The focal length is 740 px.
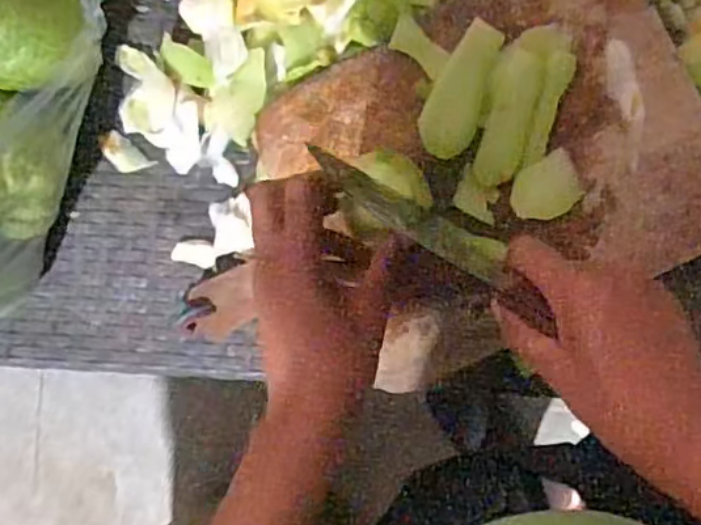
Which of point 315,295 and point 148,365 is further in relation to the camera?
point 148,365

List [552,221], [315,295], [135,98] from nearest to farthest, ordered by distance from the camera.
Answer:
[315,295] → [552,221] → [135,98]

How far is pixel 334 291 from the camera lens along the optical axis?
0.404 metres

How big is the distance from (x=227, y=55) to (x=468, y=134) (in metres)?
0.197

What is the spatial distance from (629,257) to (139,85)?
386 mm

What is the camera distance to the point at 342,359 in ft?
1.318

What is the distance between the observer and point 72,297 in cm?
61.7

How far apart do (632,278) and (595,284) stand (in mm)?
25

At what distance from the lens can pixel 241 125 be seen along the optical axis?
0.563 meters

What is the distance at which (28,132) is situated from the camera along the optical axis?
52.6 cm

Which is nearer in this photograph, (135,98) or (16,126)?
(16,126)

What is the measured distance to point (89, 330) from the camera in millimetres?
617

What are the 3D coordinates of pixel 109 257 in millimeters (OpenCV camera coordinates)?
(-184, -6, 609)

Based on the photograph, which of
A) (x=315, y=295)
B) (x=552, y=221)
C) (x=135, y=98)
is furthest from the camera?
(x=135, y=98)

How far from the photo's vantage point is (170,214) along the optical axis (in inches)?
23.42

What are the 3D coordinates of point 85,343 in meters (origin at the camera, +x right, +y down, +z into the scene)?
(-0.203, 0.062, 0.619)

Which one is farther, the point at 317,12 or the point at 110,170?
the point at 110,170

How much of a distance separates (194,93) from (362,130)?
0.137 meters

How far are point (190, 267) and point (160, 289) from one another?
35 mm

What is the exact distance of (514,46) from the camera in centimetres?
48.2

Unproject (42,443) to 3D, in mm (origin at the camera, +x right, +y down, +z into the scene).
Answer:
(-545, 323, 1448)

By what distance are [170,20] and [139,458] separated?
1.024 metres

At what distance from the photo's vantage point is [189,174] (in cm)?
58.6
